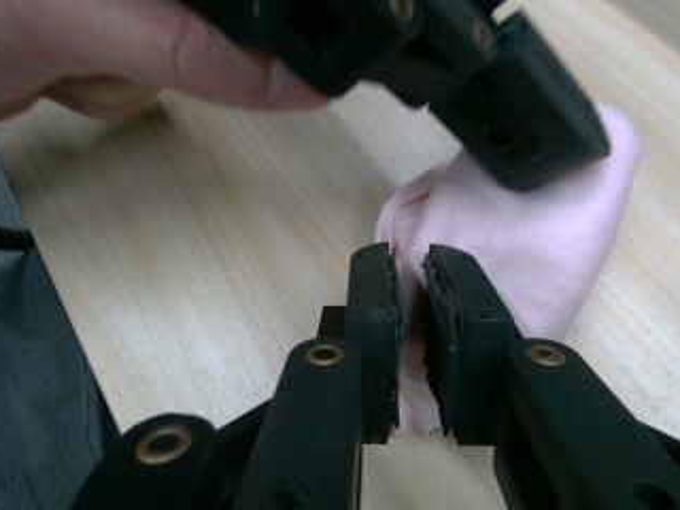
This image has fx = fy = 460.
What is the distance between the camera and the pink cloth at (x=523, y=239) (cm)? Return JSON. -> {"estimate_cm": 10.8}
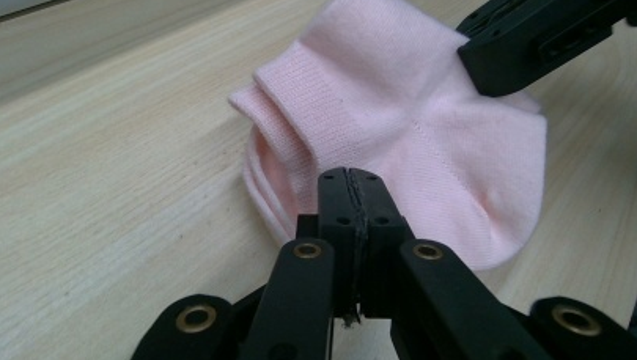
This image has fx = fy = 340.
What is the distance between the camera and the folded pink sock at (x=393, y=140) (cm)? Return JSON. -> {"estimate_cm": 10.1}
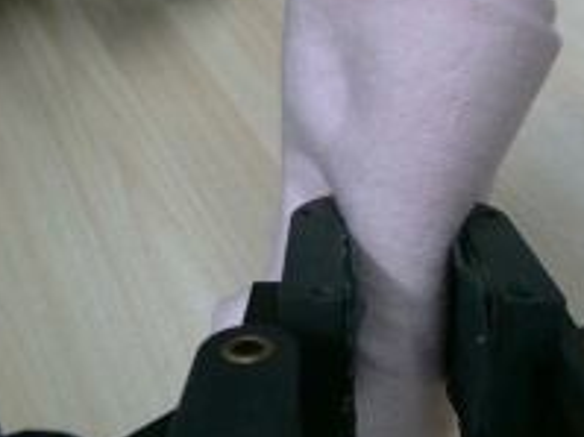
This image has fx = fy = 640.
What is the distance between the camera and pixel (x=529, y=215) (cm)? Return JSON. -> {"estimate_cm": 15.8}
